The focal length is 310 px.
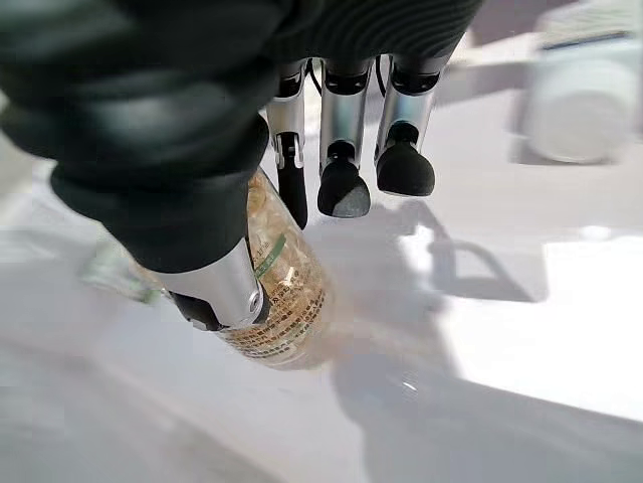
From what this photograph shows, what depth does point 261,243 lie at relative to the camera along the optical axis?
8.8 cm

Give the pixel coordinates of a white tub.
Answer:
[569, 95]

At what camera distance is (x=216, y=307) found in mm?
67

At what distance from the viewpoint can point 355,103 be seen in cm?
10.3

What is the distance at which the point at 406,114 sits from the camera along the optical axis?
10.0 cm

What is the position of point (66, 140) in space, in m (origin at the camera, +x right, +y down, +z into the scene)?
(-0.035, -0.014, 0.043)

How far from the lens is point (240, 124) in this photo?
4.9 cm

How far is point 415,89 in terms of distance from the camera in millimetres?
94

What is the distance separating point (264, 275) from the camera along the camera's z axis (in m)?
0.092

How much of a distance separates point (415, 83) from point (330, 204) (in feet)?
0.145

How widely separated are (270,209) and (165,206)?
4.3 cm

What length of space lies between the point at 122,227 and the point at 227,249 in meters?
0.017

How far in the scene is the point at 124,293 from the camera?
251 millimetres

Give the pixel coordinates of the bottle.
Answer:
[282,301]

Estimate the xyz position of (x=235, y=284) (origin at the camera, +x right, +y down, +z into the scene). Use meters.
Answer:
(-0.017, 0.008, 0.065)

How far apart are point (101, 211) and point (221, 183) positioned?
0.064ft
